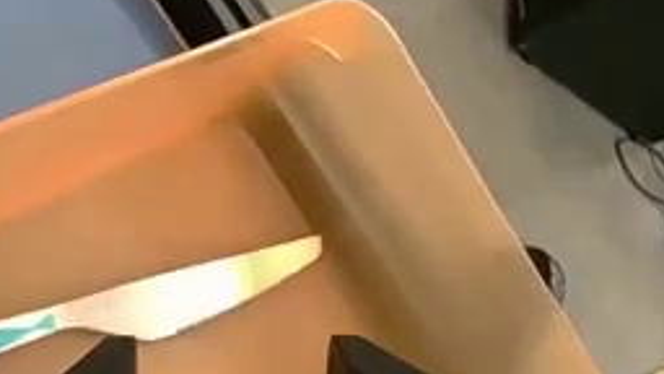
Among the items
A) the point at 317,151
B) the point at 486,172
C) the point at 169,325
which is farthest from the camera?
the point at 486,172

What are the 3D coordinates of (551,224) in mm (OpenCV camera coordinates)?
(512, 94, 2157)

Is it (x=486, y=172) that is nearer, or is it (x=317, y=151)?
(x=317, y=151)

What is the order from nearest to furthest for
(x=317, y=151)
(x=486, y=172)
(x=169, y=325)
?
(x=169, y=325) < (x=317, y=151) < (x=486, y=172)

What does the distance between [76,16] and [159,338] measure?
112 mm

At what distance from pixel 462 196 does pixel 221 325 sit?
8.6cm

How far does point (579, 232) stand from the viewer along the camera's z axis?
2222mm

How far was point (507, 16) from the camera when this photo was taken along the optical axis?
7.890 feet

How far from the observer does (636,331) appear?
7.293 ft

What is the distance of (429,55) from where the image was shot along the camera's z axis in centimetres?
208.9

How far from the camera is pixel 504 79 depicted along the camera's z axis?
7.460 ft

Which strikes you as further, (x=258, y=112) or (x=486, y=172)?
(x=486, y=172)

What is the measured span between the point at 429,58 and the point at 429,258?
1.834 meters

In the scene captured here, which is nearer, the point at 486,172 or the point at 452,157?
the point at 452,157

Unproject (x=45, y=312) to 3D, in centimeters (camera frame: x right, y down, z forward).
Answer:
(-7.9, 3.5, 22.4)

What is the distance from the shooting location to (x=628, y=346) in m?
2.170

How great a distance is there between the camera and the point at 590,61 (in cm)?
237.7

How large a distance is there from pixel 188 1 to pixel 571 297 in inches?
75.22

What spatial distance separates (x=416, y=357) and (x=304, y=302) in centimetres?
4.4

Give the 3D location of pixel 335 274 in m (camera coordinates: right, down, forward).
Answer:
(0.000, 0.031, 0.305)

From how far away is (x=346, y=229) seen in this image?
29.7 cm

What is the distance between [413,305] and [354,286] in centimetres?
2.2

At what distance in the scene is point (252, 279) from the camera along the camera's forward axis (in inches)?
11.10
